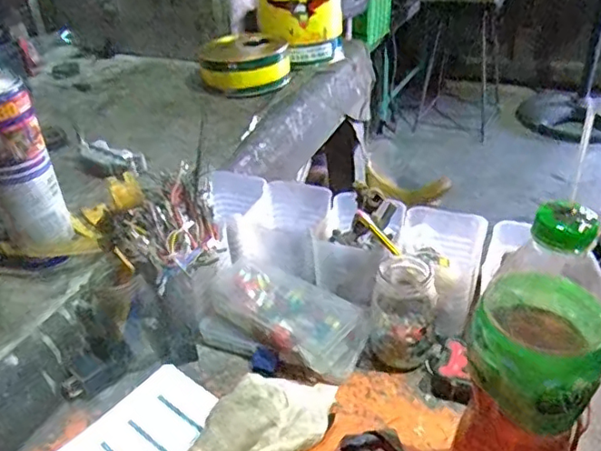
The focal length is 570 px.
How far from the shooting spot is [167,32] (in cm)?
122.6

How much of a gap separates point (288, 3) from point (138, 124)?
0.36m

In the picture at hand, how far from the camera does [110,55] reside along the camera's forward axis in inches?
47.34

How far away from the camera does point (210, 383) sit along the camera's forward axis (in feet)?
1.90

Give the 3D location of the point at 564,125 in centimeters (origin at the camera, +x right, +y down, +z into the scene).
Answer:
(95.2, -36.2, 206.4)

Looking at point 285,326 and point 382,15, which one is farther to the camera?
point 382,15

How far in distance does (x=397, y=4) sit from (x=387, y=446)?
1.95m

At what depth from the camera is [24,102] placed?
1.774 feet

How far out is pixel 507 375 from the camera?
343 millimetres

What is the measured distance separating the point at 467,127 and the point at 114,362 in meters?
1.69

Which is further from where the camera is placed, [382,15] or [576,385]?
[382,15]

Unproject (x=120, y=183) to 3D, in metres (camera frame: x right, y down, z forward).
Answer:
(-0.181, -0.042, 0.574)

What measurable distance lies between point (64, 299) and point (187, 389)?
0.16 meters

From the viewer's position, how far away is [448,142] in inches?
77.56

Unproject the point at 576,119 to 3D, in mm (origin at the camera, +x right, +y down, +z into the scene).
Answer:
(991, -379, 2051)

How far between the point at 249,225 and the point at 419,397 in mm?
267

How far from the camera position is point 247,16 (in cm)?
118.5

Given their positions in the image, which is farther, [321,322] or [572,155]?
[572,155]

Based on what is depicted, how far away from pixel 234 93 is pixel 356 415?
25.19 inches

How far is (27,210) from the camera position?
1.910 feet

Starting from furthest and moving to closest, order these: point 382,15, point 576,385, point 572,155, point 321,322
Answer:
point 572,155, point 382,15, point 321,322, point 576,385

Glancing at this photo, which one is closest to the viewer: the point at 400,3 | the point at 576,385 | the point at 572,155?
the point at 576,385

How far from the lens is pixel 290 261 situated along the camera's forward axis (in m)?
0.64
